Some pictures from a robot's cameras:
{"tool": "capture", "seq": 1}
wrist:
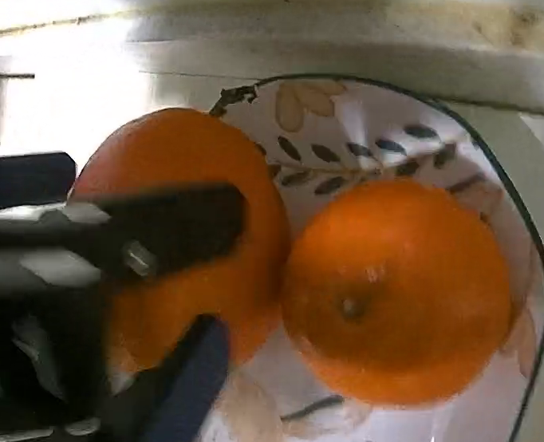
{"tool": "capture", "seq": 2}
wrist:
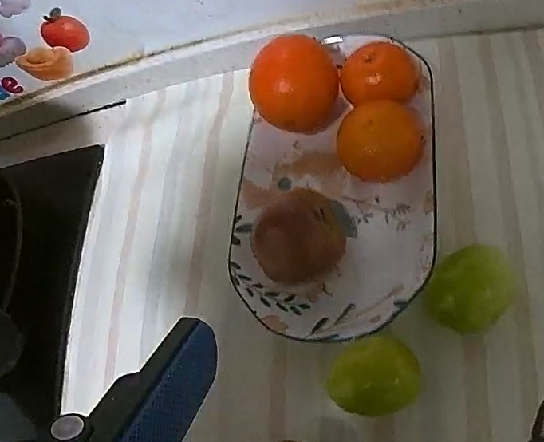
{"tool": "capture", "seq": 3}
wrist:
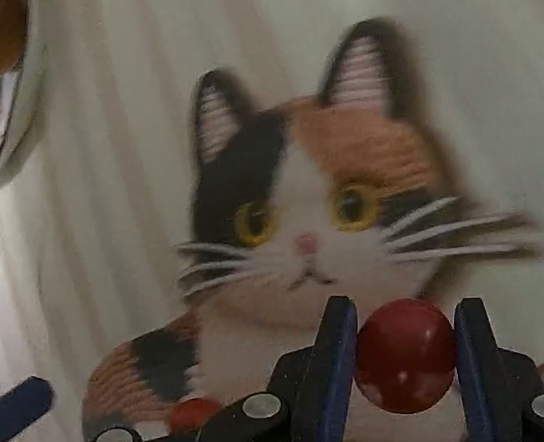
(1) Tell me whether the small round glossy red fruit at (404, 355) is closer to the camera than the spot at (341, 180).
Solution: Yep.
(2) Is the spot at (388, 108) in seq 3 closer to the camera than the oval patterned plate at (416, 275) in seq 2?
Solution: Yep.
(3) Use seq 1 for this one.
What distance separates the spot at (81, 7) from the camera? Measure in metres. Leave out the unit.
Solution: 0.211
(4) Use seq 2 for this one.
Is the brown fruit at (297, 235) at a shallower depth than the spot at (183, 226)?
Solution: Yep.
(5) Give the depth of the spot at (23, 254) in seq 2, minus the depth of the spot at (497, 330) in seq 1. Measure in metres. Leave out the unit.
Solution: 0.405
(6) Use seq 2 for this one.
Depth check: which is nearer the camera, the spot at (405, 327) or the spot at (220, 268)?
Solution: spot at (405, 327)
